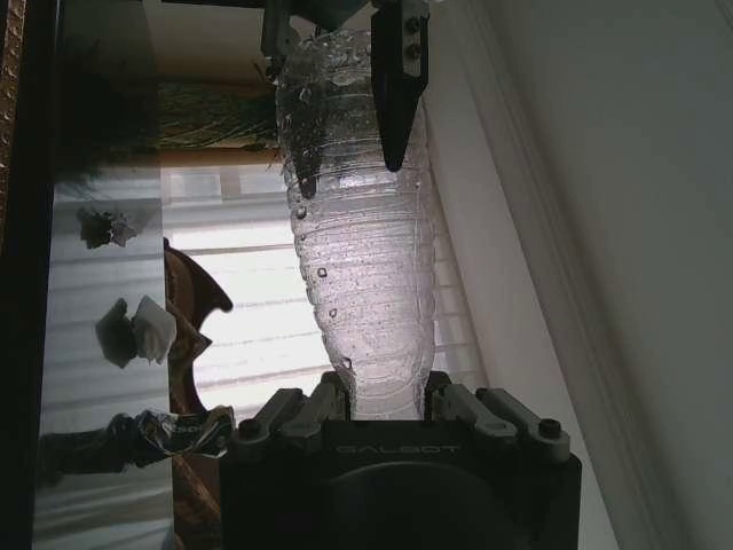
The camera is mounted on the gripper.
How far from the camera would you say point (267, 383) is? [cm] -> ~247.4 centimeters
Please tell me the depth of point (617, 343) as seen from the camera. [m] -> ~1.924 meters
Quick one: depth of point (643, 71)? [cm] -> ~167.8 centimeters
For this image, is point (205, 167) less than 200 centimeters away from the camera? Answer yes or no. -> no
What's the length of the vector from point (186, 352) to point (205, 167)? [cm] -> ~166.1 centimeters
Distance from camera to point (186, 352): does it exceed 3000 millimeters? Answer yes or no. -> no
